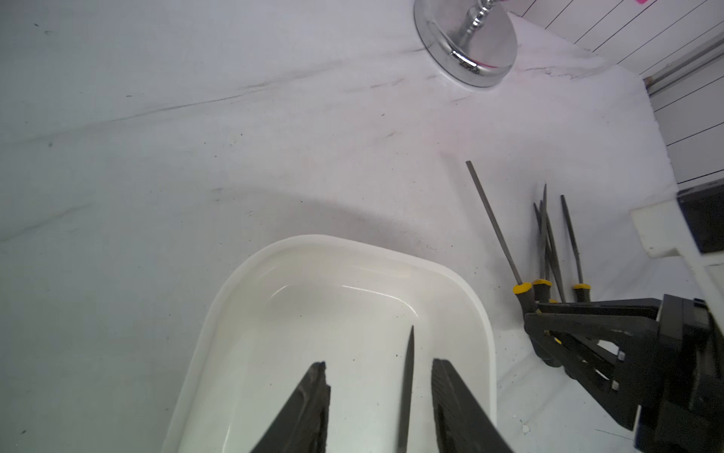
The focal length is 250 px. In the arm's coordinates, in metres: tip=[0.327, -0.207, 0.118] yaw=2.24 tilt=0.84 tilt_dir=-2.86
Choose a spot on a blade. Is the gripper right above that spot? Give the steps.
Blade: at (405, 400)
Spot straight below the gripper: (318, 341)
Error right in the image ≈ 0.071 m
Error up in the image ≈ -0.043 m
Image right, in the arm's axes = (cos(yaw), sin(yaw)) = (cos(2.24), sin(2.24)) = (-0.620, 0.784)
Image up, in the arm's axes = (-sin(yaw), cos(yaw)) = (-0.784, -0.620)
Move = error right × image right + error up × image up = 0.071 × (-0.620, 0.784) + (-0.043) × (-0.784, -0.620) = (-0.010, 0.082) m
Target = tip + move = (0.327, -0.207) + (-0.010, 0.082) = (0.317, -0.125) m
Distance to move = √((-0.010)² + 0.082²) = 0.083 m
Lined up (within 0.02 m)? 0.083 ≥ 0.02, so no
